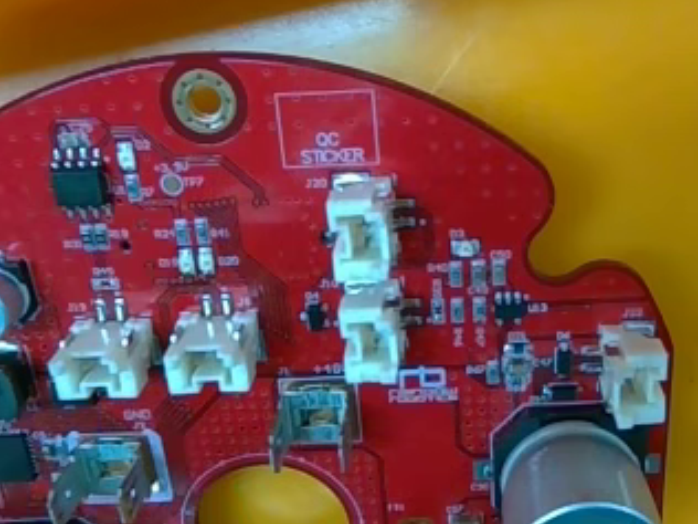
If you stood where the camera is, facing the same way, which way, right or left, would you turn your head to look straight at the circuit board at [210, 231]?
left
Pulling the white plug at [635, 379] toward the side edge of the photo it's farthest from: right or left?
left
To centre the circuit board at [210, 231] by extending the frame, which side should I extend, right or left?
left
